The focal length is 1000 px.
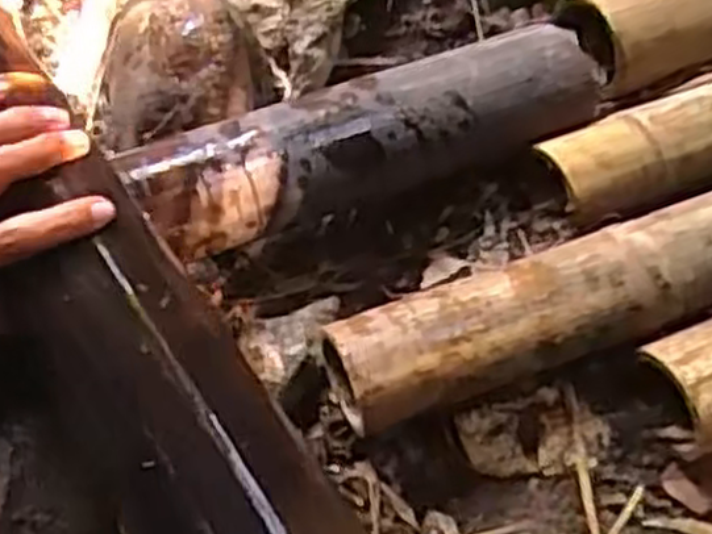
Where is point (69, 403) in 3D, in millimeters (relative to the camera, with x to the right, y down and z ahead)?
(-158, 75, 549)

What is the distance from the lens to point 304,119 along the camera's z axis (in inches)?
25.16

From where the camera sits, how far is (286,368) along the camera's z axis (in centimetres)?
64.1

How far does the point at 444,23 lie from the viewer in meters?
0.753

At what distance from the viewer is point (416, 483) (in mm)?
658

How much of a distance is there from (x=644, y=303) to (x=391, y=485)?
18.7 cm

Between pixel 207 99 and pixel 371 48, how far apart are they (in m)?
0.151

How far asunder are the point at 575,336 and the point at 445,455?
0.109 meters

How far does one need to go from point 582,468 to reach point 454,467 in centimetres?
7.5

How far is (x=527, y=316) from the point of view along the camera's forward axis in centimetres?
62.0

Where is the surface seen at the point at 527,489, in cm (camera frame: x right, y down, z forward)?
(9.9, 13.1, 65.4)

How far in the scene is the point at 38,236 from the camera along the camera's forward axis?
458mm

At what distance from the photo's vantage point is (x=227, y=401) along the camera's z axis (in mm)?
452

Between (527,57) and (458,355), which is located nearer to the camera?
(458,355)

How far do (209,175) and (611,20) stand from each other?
309 millimetres

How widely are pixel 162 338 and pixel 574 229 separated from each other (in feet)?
1.060

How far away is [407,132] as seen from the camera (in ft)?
2.080

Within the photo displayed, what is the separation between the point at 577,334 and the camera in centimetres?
63.4

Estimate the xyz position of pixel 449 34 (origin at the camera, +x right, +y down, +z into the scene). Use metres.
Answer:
(0.069, -0.175, 0.759)
